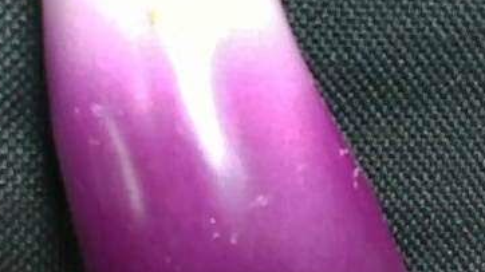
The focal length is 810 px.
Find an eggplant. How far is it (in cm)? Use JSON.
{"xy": [244, 268], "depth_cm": 11.2}
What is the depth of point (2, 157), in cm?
14.7
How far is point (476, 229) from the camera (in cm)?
16.9
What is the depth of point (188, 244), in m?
0.112
